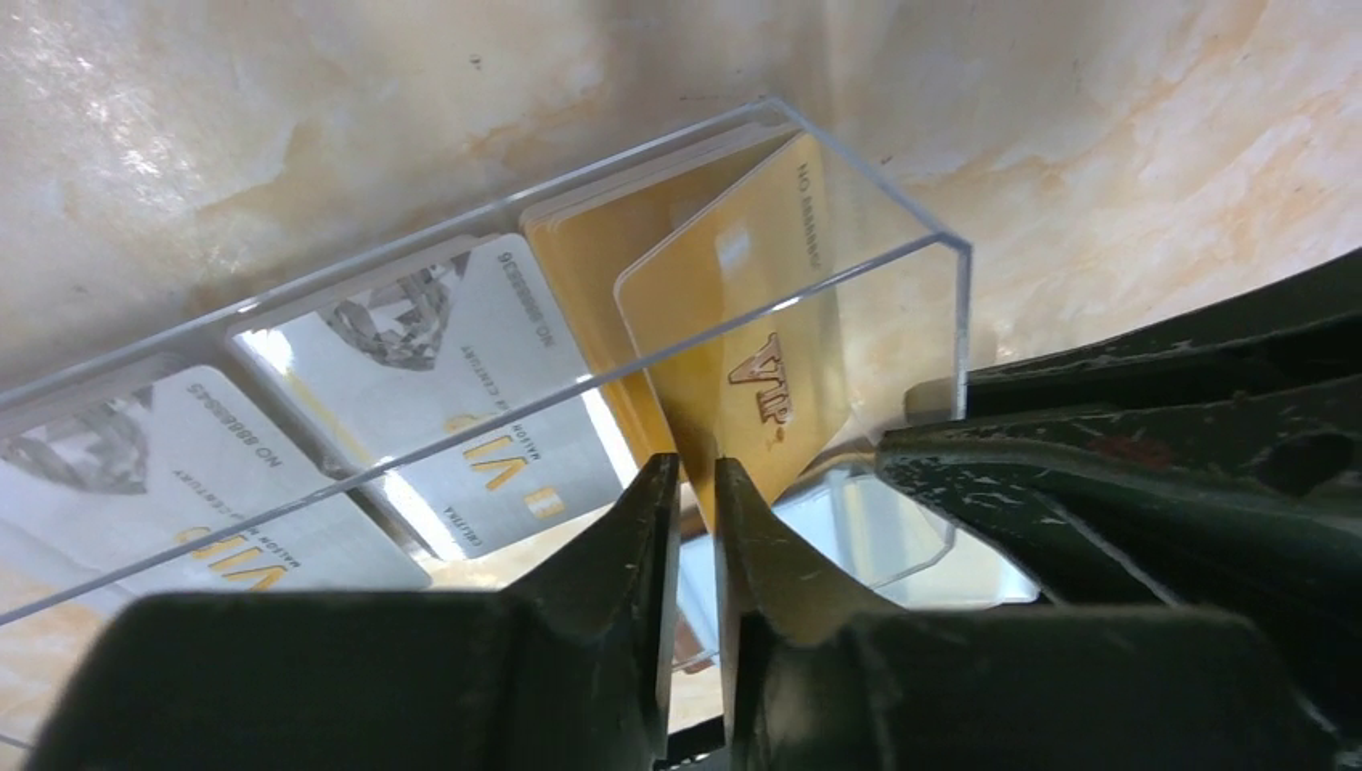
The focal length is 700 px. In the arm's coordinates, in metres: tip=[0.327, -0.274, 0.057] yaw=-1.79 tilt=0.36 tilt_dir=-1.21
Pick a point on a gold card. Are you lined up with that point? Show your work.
Gold card: pixel (749, 389)
Where the gripper would land: (644, 364)
Error right in the picture ~ 0.015 m
Error up in the picture ~ 0.014 m, ignoring height (the point only appears below the landing spot because of the viewpoint)
Picture right, in the arm's axes = (cos(yaw), sin(yaw)) = (cos(-1.79), sin(-1.79)) = (-0.217, -0.976)
Picture up, in the arm's axes = (-sin(yaw), cos(yaw)) = (0.976, -0.217)
Move = error right * picture right + error up * picture up = 0.015 * (-0.217, -0.976) + 0.014 * (0.976, -0.217) = (0.010, -0.018) m
Goal = tip + move = (0.327, -0.274) + (0.010, -0.018) = (0.337, -0.292) m
Distance to move = sqrt(0.010**2 + (-0.018)**2) = 0.021 m
Lined up (within 0.02 m)? 0.021 >= 0.02, so no
